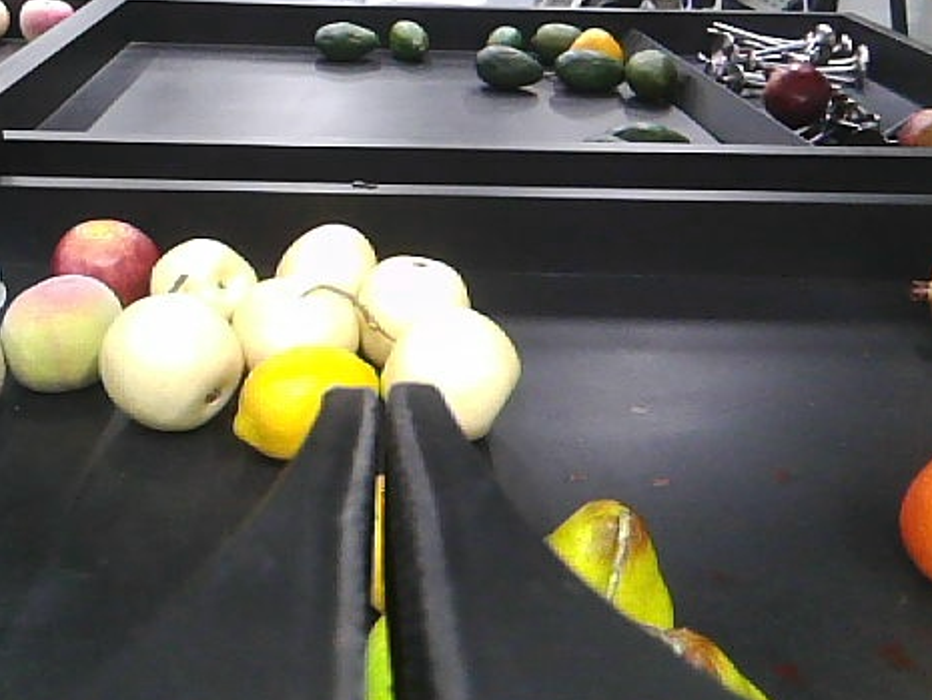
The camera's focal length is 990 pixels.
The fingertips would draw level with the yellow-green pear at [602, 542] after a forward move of two hundred thirty millimetres.
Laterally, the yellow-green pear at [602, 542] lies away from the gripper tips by ninety-five millimetres to the right.
